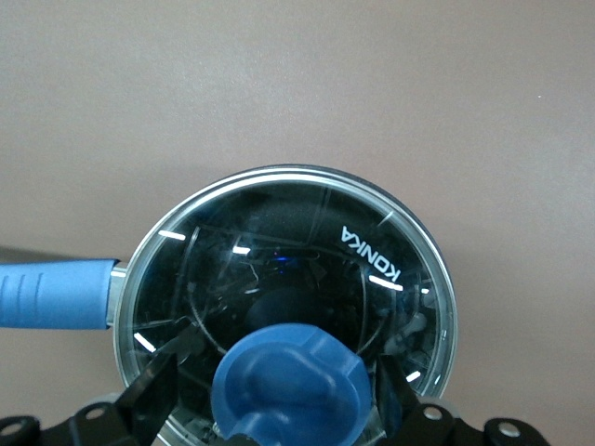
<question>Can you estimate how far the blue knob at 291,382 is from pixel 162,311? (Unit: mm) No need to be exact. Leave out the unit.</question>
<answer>82</answer>
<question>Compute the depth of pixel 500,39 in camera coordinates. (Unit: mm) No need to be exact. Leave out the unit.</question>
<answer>248</answer>
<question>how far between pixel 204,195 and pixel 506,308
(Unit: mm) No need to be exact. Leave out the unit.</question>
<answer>247</answer>
